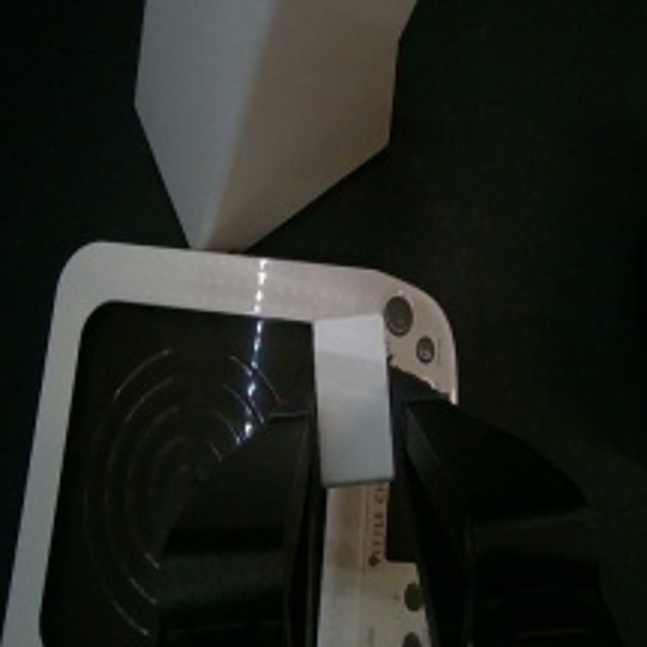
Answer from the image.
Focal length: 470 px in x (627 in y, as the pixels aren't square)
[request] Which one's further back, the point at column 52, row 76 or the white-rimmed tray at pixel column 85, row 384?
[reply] The point at column 52, row 76
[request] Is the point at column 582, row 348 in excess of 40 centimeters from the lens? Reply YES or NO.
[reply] NO
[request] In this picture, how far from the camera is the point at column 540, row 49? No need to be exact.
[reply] 25 centimeters
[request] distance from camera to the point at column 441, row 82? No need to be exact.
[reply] 25 centimeters
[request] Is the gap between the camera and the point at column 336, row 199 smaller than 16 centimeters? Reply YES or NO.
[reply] NO
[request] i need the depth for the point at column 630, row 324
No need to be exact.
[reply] 22 centimeters
